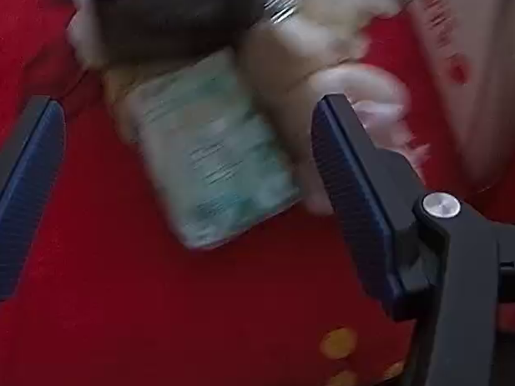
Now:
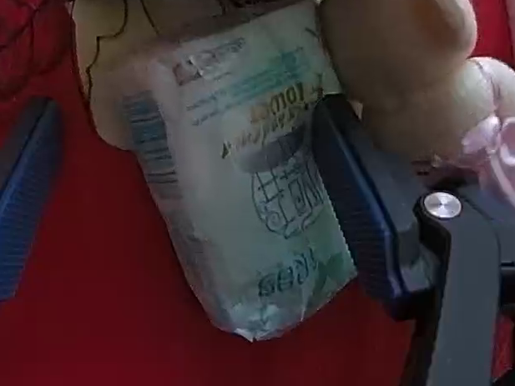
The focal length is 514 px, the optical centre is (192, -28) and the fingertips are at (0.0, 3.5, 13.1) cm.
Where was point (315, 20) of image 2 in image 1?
[232, 59]
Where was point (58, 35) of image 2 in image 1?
[95, 88]
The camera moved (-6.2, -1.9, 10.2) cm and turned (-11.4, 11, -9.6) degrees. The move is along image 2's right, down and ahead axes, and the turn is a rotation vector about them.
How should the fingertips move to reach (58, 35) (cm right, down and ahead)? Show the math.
In image 1: (95, 88)
Lens distortion: too large to triangulate
Estimated depth ~ 12.5 cm
Right of the camera = (x - centre x) * depth / focal length = (58 - 192) * 12.5 / 514 = -3.3 cm
Down from the camera = (y - centre y) * depth / focal length = (35 - (-28)) * 12.5 / 514 = 1.5 cm
From the fingertips = (right, down, depth) - fingertips = (-3.3, 1.5, 12.5) - (0.0, 3.5, 13.1) = (-3.3, -2.0, -0.6) cm
Would the fingertips close on that exact spot? no
